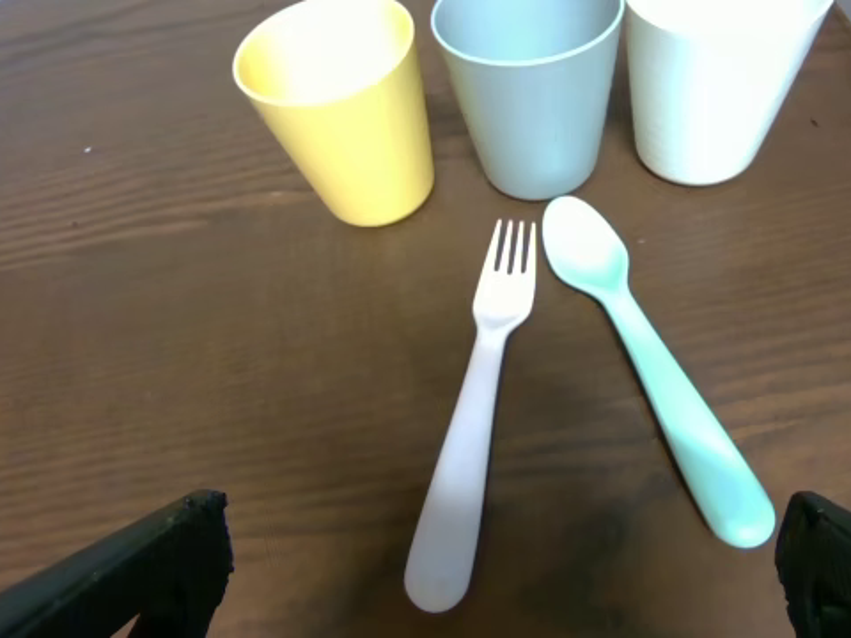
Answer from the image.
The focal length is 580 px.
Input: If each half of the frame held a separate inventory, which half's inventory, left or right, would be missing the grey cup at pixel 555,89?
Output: left
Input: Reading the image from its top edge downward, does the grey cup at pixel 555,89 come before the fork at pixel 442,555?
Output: yes
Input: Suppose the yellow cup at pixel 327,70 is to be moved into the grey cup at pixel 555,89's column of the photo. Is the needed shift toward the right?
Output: yes
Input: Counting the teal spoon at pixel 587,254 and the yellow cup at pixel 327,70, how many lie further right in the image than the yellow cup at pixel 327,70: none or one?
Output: one
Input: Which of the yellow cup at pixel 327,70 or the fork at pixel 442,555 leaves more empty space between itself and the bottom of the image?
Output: the yellow cup
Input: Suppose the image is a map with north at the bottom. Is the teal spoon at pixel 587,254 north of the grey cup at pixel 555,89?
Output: yes
